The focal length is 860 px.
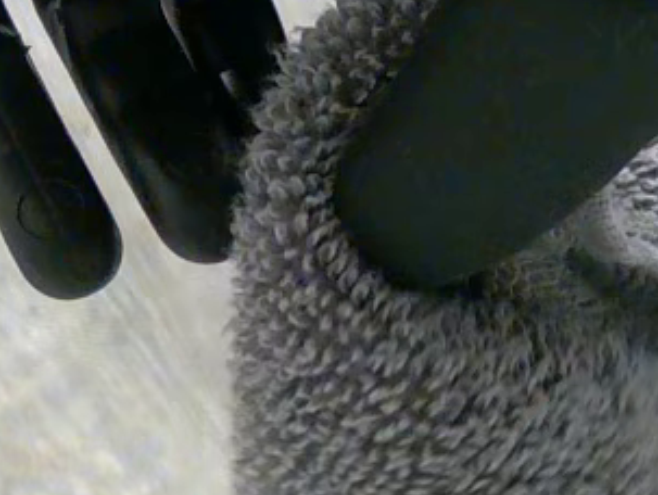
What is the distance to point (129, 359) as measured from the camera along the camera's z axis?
69.5cm

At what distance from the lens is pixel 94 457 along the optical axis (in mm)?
667

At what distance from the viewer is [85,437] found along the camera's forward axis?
668 mm

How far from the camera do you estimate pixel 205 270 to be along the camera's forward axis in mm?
737

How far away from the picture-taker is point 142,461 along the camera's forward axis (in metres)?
0.681
